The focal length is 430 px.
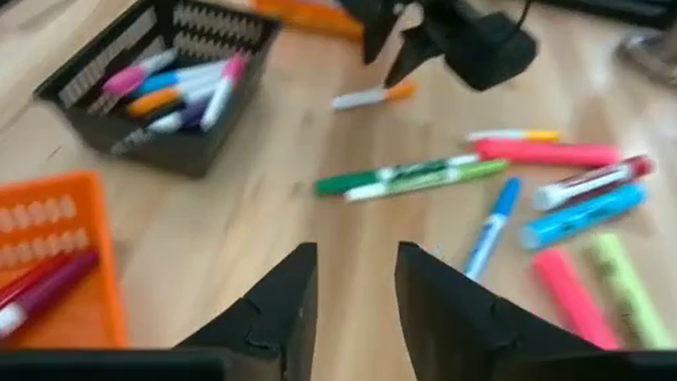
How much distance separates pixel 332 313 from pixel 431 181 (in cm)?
12.8

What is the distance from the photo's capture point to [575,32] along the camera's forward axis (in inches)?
20.99

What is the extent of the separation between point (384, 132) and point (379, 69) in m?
0.09

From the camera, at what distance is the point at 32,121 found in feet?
0.98

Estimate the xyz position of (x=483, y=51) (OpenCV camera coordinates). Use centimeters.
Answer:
(8.8, -8.5, 26.5)

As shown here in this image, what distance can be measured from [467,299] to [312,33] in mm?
402

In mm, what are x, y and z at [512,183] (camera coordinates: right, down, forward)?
(131, -6, 330)

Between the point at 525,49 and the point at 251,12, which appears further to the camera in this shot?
the point at 251,12

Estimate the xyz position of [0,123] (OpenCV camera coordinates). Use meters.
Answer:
(-0.240, -0.048, 0.293)

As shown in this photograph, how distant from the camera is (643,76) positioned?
1.602 feet

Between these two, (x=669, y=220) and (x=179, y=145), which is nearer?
(x=179, y=145)

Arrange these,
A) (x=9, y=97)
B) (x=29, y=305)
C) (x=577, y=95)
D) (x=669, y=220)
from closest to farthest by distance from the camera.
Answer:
(x=29, y=305)
(x=9, y=97)
(x=669, y=220)
(x=577, y=95)

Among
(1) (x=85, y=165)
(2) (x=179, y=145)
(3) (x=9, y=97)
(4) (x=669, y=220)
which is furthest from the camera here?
(4) (x=669, y=220)

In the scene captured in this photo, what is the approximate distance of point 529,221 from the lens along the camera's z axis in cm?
32.1

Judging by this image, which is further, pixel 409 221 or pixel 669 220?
pixel 669 220

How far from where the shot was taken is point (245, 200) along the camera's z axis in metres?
0.29

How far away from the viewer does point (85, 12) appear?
0.40 metres

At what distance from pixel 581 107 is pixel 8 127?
0.49m

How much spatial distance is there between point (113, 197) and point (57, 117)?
3.57 inches

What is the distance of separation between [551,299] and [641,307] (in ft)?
0.17

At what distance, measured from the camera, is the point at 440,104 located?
0.39 m

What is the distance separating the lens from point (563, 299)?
268mm

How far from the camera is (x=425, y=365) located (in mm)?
86
